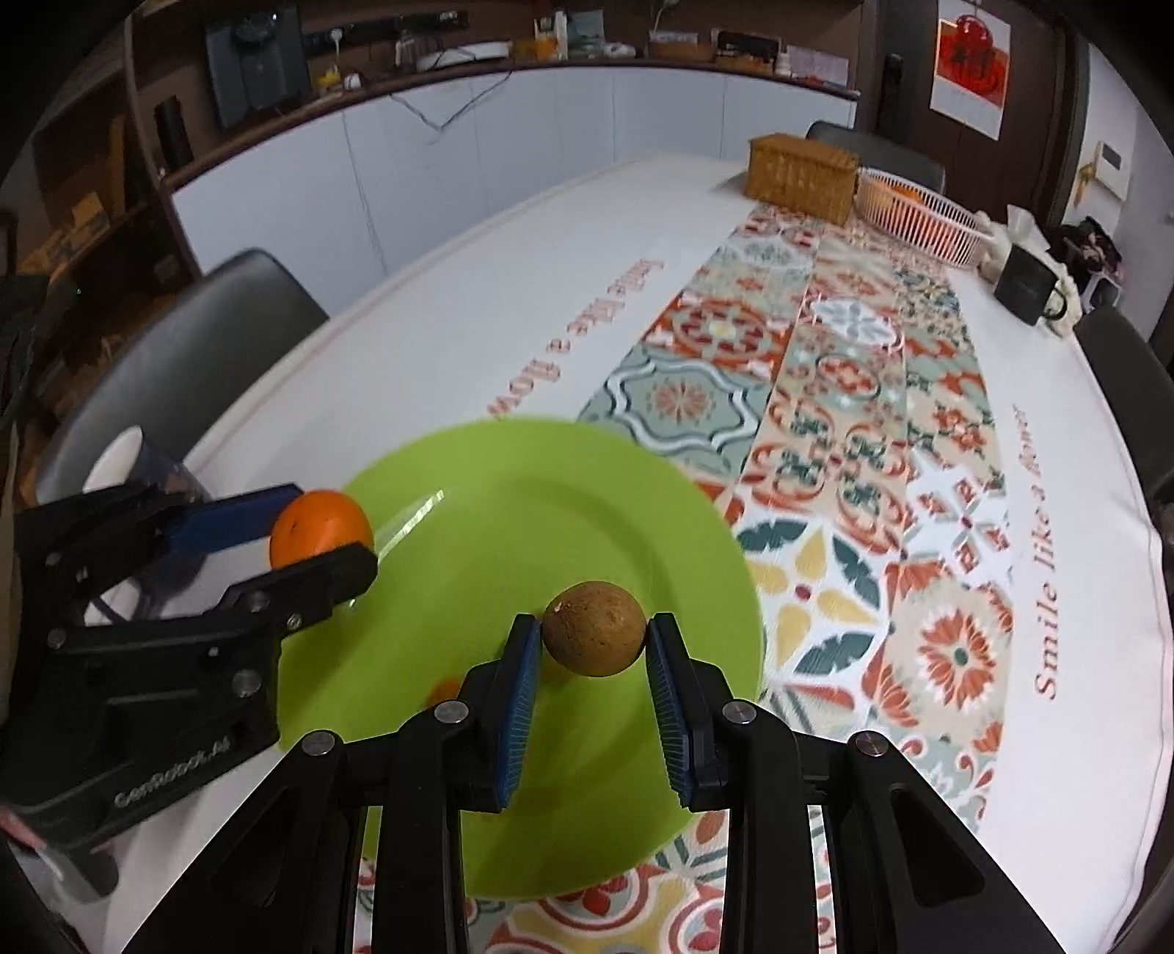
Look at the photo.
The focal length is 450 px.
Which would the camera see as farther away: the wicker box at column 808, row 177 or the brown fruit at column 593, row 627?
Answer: The wicker box.
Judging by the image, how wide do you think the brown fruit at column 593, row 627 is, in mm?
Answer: 26 mm.
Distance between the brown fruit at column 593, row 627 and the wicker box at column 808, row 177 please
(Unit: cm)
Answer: 66.3 cm.
